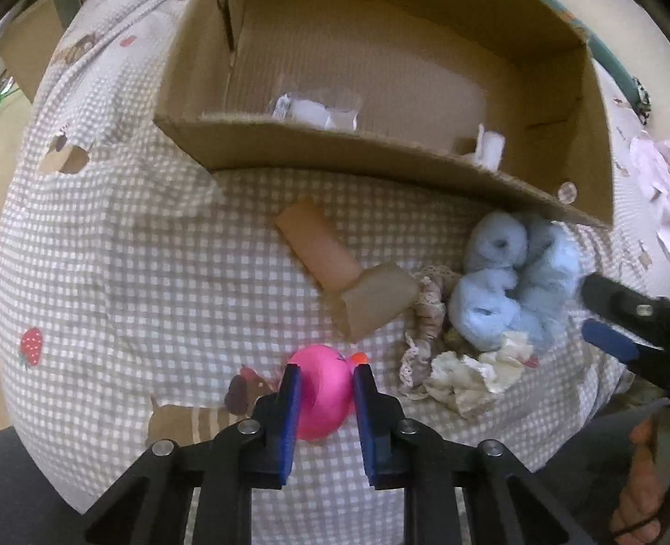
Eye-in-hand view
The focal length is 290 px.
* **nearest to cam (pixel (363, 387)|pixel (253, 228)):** pixel (363, 387)
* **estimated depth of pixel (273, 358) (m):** 0.138
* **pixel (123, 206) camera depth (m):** 0.123
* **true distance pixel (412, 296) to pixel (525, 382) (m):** 0.115
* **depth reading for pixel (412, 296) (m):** 0.151
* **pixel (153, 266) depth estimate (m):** 0.126
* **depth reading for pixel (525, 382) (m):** 0.161
